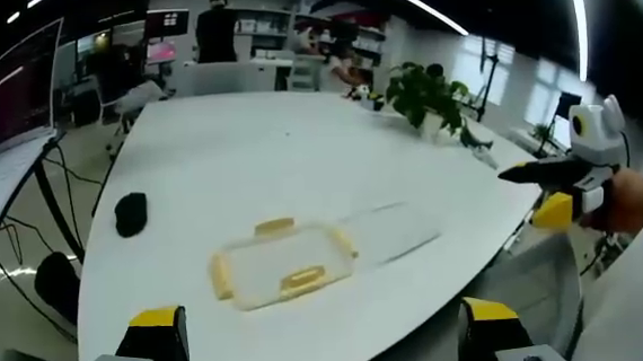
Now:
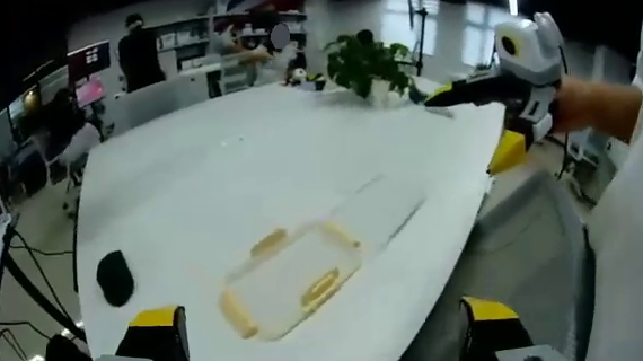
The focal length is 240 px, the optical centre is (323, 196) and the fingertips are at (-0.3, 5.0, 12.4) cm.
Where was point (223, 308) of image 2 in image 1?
[211, 268]
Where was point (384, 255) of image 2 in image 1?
[378, 272]
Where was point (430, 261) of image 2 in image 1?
[421, 292]
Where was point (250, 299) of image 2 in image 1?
[237, 269]
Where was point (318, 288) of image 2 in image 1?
[300, 278]
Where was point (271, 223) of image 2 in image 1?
[282, 212]
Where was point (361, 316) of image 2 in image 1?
[332, 318]
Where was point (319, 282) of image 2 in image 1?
[303, 273]
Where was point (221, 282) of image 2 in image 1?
[219, 248]
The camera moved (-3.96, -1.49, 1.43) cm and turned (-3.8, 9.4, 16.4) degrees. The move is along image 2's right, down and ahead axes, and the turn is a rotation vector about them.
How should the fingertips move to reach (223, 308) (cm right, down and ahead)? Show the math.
Match in image 1: (211, 268)
Lens distortion: too large to triangulate
Depth by eye: about 25.4 cm
Right of the camera: about -12.2 cm
Down from the camera: about 13.8 cm
From the fingertips = (right, down, depth) - fingertips = (-12.2, 13.8, 25.4) - (-0.3, 5.0, 12.4) = (-11.9, 8.8, 13.0) cm
Would closing now pinch that exact spot? no
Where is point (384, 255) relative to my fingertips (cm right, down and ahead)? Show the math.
Match in image 1: (378, 272)
Lens distortion: small
Without the rotation = (378, 272) rotated by (3.8, -9.4, -16.4) degrees = (354, 241)
Shift in x = 354 - 384 = -30 px
Pixels from centre = 354 - 323 = 31 px
Depth = (focal length * move right - pixels from centre * move ahead) / shift = (240 * (-3.96) - 31 * 1.43) / (-30) = (-950.4 - 44.33) / (-30) = -994.73 / (-30) = 33.2 cm
Right of the camera: about 8.8 cm
Down from the camera: about 8.6 cm
From the fingertips = (right, down, depth) - fingertips = (8.8, 8.6, 33.2) - (-0.3, 5.0, 12.4) = (9.1, 3.6, 20.8) cm
Would closing now pinch that exact spot? no
